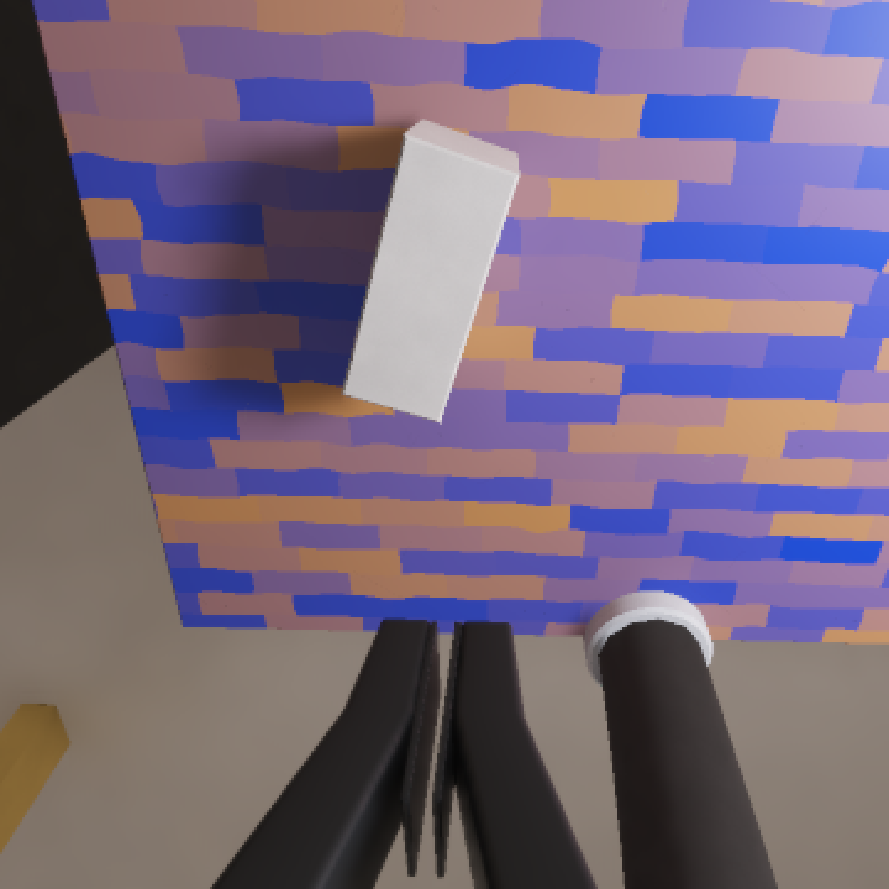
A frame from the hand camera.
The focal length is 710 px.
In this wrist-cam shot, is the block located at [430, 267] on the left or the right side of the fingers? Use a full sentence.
Relative to my fingers, the block located at [430, 267] is on my left.
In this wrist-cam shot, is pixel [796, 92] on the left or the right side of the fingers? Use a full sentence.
Relative to my fingers, pixel [796, 92] is on my right.
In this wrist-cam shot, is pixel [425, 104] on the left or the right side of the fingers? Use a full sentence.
Relative to my fingers, pixel [425, 104] is on my left.
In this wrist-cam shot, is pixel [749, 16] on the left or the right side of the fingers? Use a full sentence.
Relative to my fingers, pixel [749, 16] is on my right.
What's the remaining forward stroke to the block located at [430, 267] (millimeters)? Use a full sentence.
The approach-axis offset between the TCP and the block located at [430, 267] is 235 mm.
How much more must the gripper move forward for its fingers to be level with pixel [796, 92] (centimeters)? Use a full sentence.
Along where the gripper points, the separation between its tips and pixel [796, 92] is 31.9 cm.
